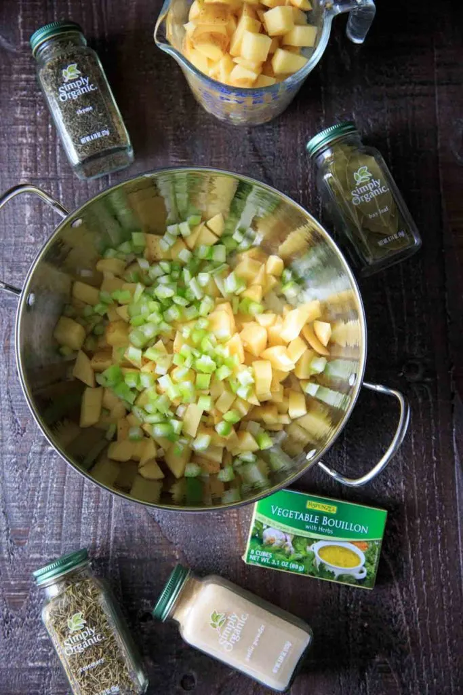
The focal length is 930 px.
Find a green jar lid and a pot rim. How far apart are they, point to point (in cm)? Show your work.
Green jar lid: at (171, 592), depth ≈ 65.5 cm
Pot rim: at (173, 508), depth ≈ 61.5 cm
Gap in the image plane ≈ 6.6 cm
Depth gap = 65.5 − 61.5 = 4.0 cm
Distance = √(gap in the image plane² + depth gap²) = √(6.6² + 4.0²) = 7.7 cm
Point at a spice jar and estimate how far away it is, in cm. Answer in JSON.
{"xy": [234, 627], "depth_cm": 65.8}
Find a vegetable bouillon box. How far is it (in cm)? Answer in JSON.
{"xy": [316, 537], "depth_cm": 69.0}
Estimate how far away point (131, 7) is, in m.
0.712
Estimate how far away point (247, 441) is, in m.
0.674
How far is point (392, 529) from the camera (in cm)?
70.1
